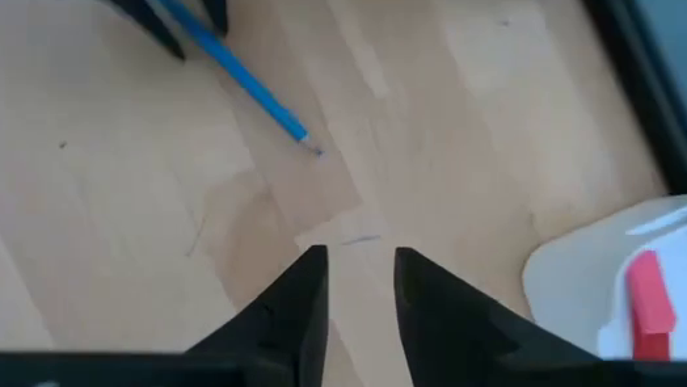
What's the range from the camera to the point at [235, 201]? Roughly is fine. -> 24 cm.
Checking: how far is the red eraser seen at [645, 306] from my camera right now? Roughly is fine. -> 27 cm.
Guess how far the white bin seen at [616, 289] is from the lens. Roughly is fine. -> 20 cm.
Is the point at [79, 66] or is the point at [685, 243] the farther one from the camera? -> The point at [685, 243].
Distance to the point at [608, 78] exceeds distance to the point at [125, 337] by how much? Roughly is fine. -> 7 cm.
how far away is the point at [336, 381] from the camera in this shot
Roughly is fine. -> 24 cm.
